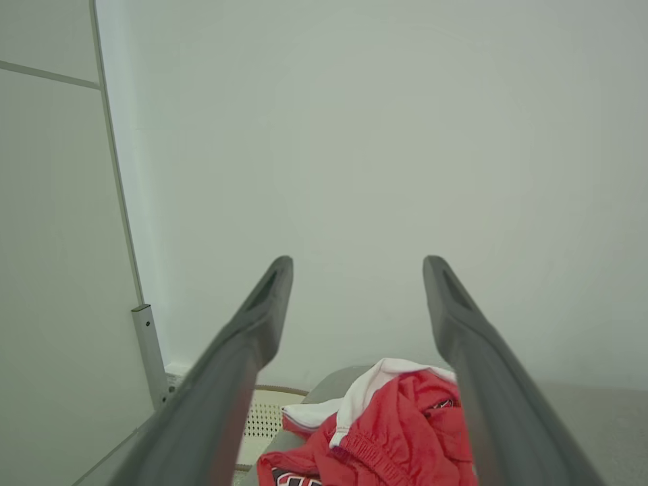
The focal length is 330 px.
How much extra distance from the camera does the spot at pixel [336, 175] have compared with the garment @ [394, 431]? No need to be exact. Tell me briefly.
Roughly 0.37 m farther from the camera.
distance from camera to the spot at pixel [355, 287]? No need to be exact. Tell me briefly.
Estimated at 0.67 m.
Does the spot at pixel [46, 99] lie beyond 0.3 m of the camera? Return a boolean.
True
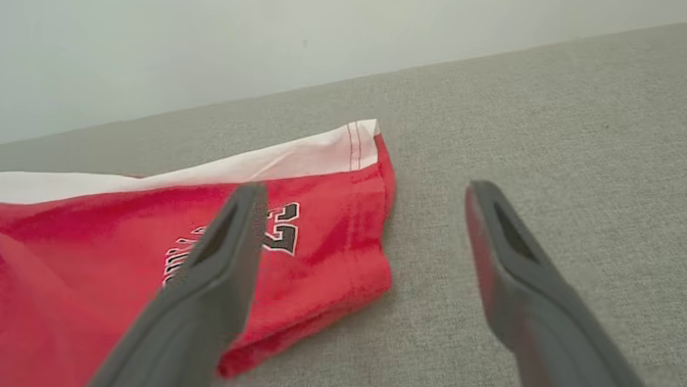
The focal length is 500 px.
How much extra distance from the camera does the spot at pixel [27, 26] have compared with the spot at pixel [425, 263]? No need to be exact. Tell me briefly.
Roughly 0.37 m farther from the camera.
distance from camera to the shorts @ [66, 287]? No need to be exact. Tell me briefly.
Estimated at 0.23 m.
Does the spot at pixel [642, 150] lie beyond 0.1 m of the camera? Return a boolean.
True
